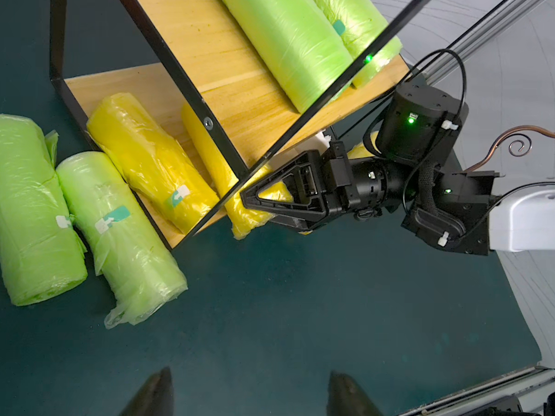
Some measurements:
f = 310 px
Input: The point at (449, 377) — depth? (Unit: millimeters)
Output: Somewhere near 479mm.
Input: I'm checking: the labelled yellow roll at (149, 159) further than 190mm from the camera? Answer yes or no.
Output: yes
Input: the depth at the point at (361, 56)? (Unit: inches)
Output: Approximately 4.7in.
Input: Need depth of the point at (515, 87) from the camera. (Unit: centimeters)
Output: The depth is 79.2cm.
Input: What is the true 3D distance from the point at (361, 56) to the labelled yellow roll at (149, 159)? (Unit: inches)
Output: Best guess: 8.1in.
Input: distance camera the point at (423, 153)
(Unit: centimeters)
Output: Estimated at 29.6cm.
